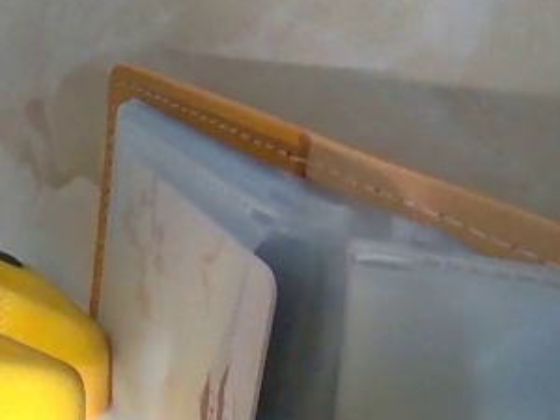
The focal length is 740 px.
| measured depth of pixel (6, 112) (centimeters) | 18 |
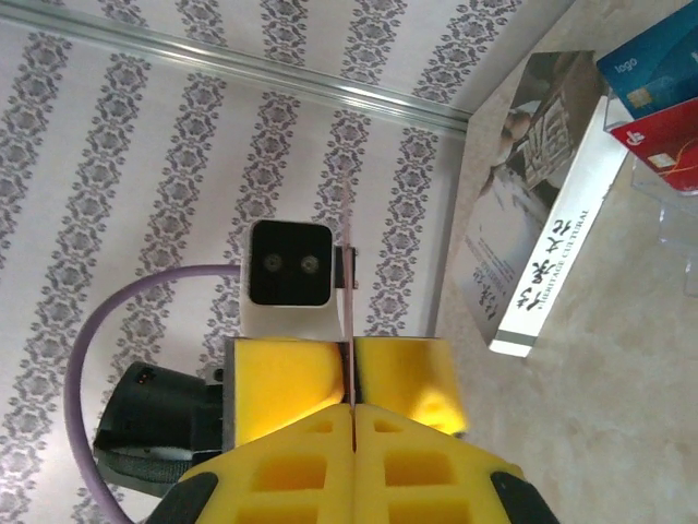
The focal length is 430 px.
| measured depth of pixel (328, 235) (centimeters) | 22 |
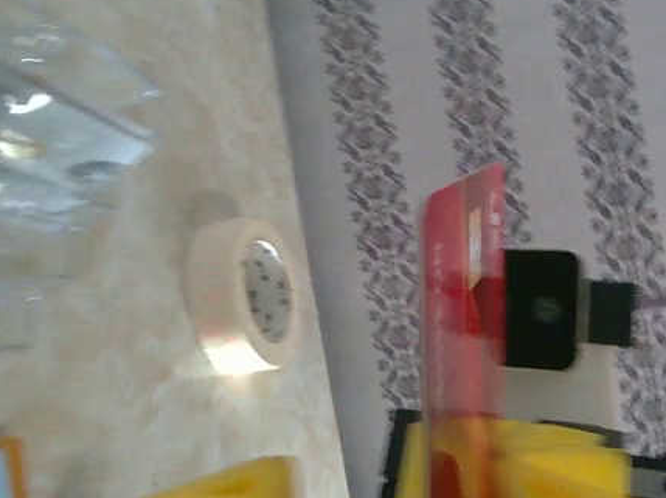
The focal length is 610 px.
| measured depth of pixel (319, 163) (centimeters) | 74 |
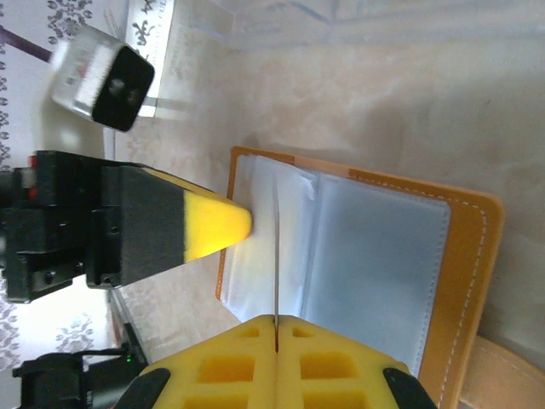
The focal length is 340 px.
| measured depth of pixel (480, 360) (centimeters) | 9 |
